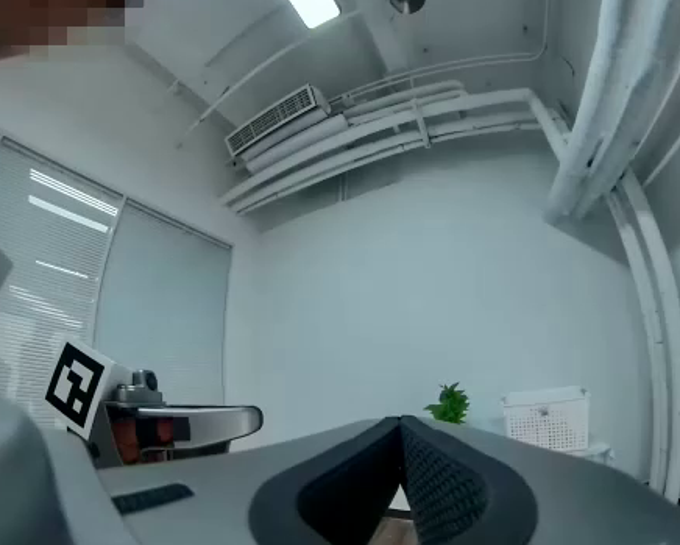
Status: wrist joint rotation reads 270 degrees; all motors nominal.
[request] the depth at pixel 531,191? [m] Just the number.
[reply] 1.32
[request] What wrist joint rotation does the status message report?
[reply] The status message reports a wrist joint rotation of 270 degrees.
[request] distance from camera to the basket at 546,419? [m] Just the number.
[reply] 0.54
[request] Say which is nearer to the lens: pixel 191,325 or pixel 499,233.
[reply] pixel 499,233
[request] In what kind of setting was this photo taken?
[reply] An indoor room with pale walls
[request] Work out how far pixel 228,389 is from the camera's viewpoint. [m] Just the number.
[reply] 1.96
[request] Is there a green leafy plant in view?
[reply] Yes, a green leafy plant is visible near the far wall.
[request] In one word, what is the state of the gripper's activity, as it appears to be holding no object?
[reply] Idle
